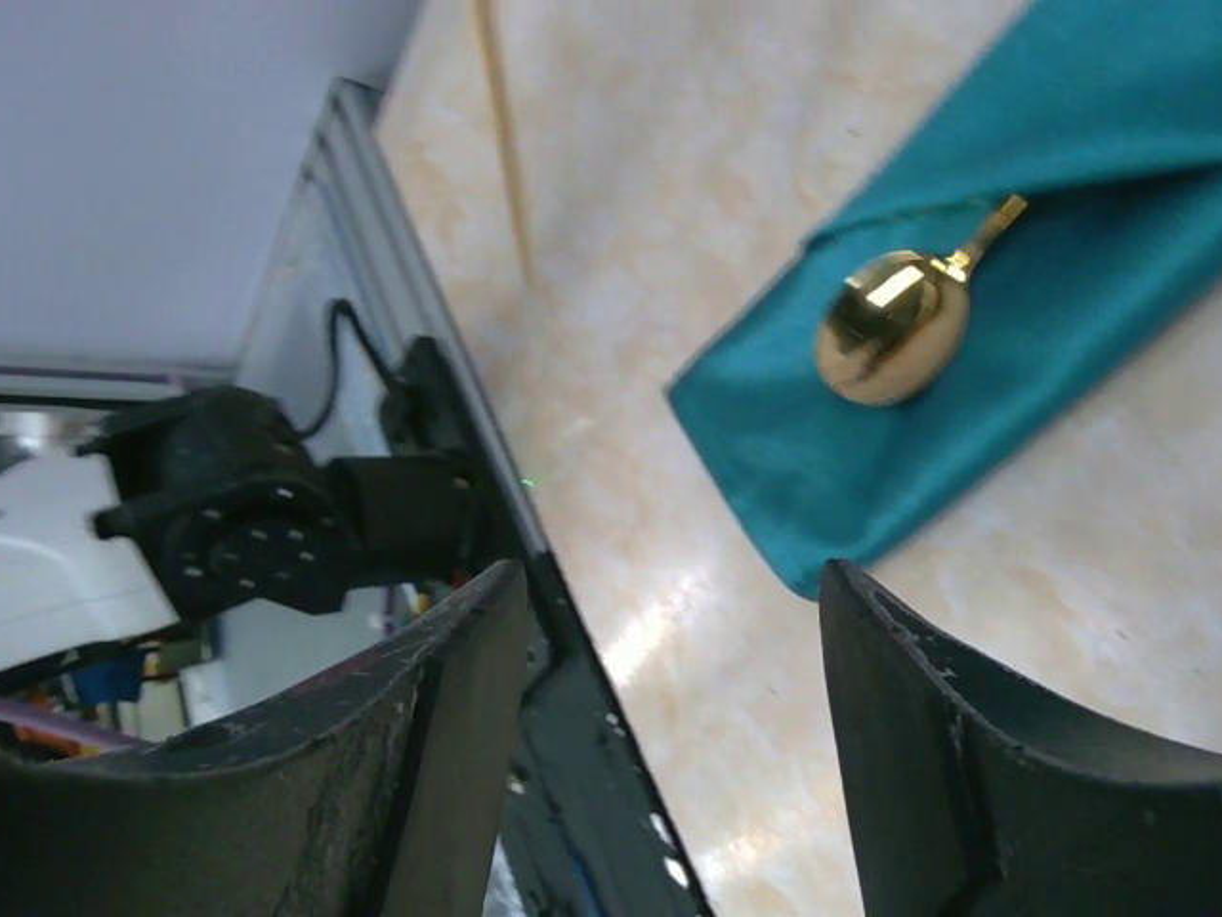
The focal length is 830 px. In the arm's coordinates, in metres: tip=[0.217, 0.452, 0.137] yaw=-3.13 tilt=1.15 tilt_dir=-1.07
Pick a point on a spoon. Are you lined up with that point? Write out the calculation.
Spoon: pixel (894, 323)
Where the gripper would land if lowered vertically: (976, 559)
Gap right in the image ~ -0.009 m
Gap up in the image ~ 0.063 m
Image right, in the arm's axes = (cos(yaw), sin(yaw)) = (cos(-3.13), sin(-3.13)) = (-1.000, -0.012)
Image up, in the arm's axes = (-sin(yaw), cos(yaw)) = (0.012, -1.000)
Move = gap right * image right + gap up * image up = -0.009 * (-1.000, -0.012) + 0.063 * (0.012, -1.000) = (0.010, -0.063) m
New position = tip + move = (0.217, 0.452) + (0.010, -0.063) = (0.227, 0.389) m
Length of the move = sqrt(0.010**2 + (-0.063)**2) = 0.064 m
Lined up (within 0.02 m)? 0.064 >= 0.02, so no
